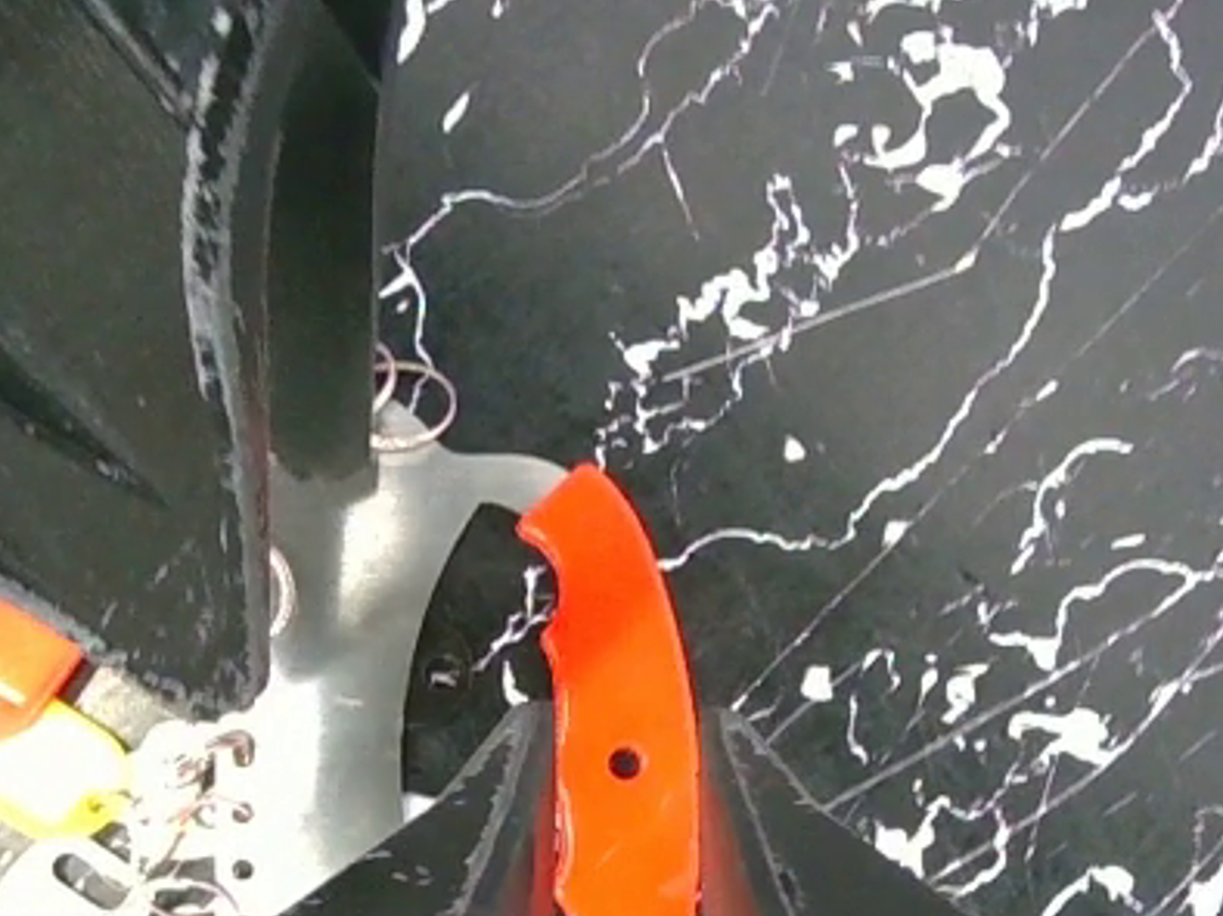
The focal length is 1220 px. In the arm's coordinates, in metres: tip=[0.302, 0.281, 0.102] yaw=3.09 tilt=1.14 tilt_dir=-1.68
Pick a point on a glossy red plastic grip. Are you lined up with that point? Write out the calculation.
Glossy red plastic grip: at (622, 703)
Where the gripper would land if lowered vertically: (579, 796)
Error right in the picture ≈ 0.008 m
Error up in the picture ≈ 0.017 m
Picture right, in the arm's axes = (cos(yaw), sin(yaw)) = (cos(3.09), sin(3.09)) = (-0.999, 0.052)
Picture up, in the arm's axes = (-sin(yaw), cos(yaw)) = (-0.052, -0.999)
Move = error right × picture right + error up × picture up = 0.008 × (-0.999, 0.052) + 0.017 × (-0.052, -0.999) = (-0.009, -0.017) m
Goal = tip + move = (0.302, 0.281) + (-0.009, -0.017) = (0.293, 0.264) m
Length of the move = √((-0.009)² + (-0.017)²) = 0.019 m
Lined up (within 0.02 m)? 0.019 < 0.02, so yes
